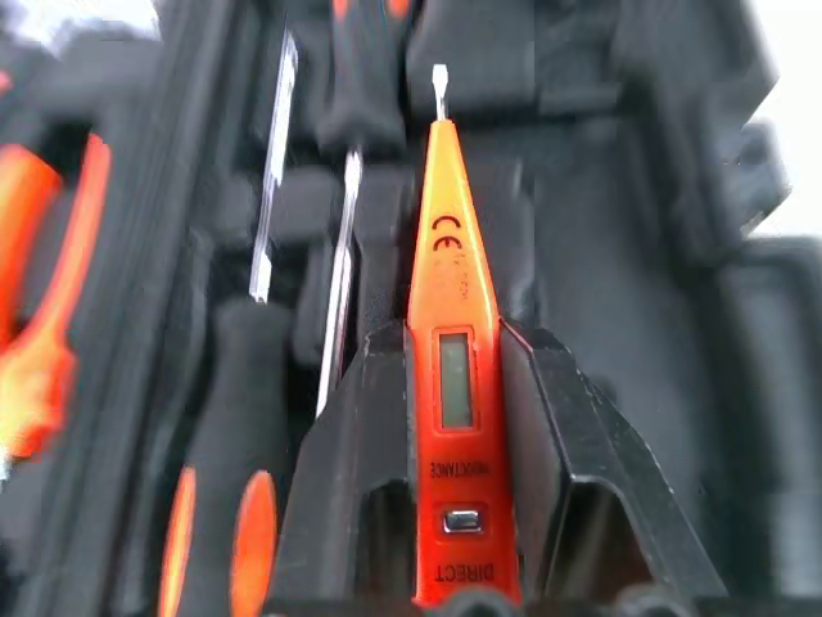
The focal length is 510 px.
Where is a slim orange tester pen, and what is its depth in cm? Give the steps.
Pixel: (446, 373)
Opposite edges: (410, 335), (499, 333)
Span in the image = √((499 − 410)² + (335 − 333)²) = 89 px
True span ≈ 1.6 cm
Depth = focal length × true span / span in the image = 510 × 1.6 / 89 = 9.2 cm
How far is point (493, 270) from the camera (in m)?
0.110
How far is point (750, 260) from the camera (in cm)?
9.8
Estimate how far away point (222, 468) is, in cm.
10.6
